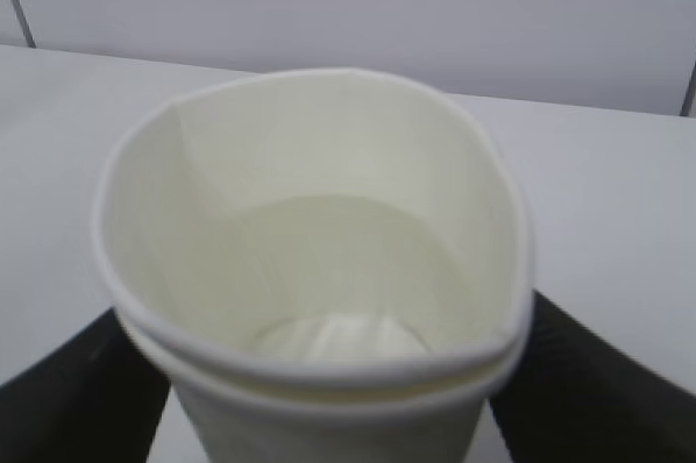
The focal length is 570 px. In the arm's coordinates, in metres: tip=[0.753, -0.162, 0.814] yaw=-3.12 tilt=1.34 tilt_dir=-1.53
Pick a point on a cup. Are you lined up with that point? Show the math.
Cup: at (302, 349)
Where the gripper would land if lowered straight down: (337, 432)
Error right in the image ≈ -0.009 m
Error up in the image ≈ 0.018 m
Image right, in the arm's axes = (cos(yaw), sin(yaw)) = (cos(-3.12), sin(-3.12)) = (-1.000, -0.022)
Image up, in the arm's axes = (-sin(yaw), cos(yaw)) = (0.022, -1.000)
Move = error right * image right + error up * image up = -0.009 * (-1.000, -0.022) + 0.018 * (0.022, -1.000) = (0.009, -0.018) m
New position = tip + move = (0.753, -0.162) + (0.009, -0.018) = (0.762, -0.180) m
Distance to move = sqrt(0.009^2 + (-0.018)^2) = 0.02012 m
Lined up (within 0.02 m)? 0.02012 >= 0.02, so no
